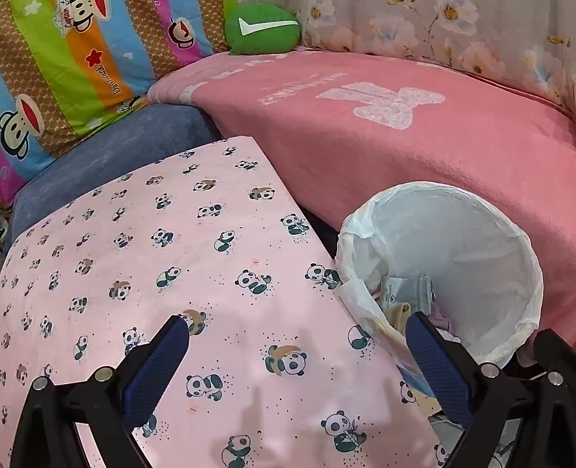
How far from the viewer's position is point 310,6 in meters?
0.846

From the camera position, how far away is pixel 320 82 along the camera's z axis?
23.09 inches

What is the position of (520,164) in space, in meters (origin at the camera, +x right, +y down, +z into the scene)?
(0.373, -0.115, 0.303)

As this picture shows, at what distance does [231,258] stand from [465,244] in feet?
1.075

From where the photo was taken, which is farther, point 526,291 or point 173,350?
point 526,291

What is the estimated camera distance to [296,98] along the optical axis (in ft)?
1.664

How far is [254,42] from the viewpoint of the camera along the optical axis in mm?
980

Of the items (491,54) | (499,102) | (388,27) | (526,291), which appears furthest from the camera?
(388,27)

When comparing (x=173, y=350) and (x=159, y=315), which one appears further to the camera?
(x=159, y=315)

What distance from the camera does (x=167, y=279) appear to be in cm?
27.9

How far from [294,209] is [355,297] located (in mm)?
153

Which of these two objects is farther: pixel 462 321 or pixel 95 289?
pixel 462 321

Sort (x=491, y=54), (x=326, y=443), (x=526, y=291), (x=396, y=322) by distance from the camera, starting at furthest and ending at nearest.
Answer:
(x=491, y=54) → (x=396, y=322) → (x=526, y=291) → (x=326, y=443)

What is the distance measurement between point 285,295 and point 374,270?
0.189 m

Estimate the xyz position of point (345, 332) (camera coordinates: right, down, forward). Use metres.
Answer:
(0.049, 0.085, 0.218)

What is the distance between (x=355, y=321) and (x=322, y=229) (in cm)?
38.0

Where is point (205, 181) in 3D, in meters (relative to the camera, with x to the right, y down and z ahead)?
(-0.129, -0.082, 0.403)

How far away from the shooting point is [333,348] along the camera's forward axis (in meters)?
0.210

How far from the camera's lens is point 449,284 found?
381mm

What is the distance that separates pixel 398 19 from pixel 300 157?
737mm

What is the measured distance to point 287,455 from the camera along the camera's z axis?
151mm

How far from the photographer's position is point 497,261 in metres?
0.284

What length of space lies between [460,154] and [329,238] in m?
0.326
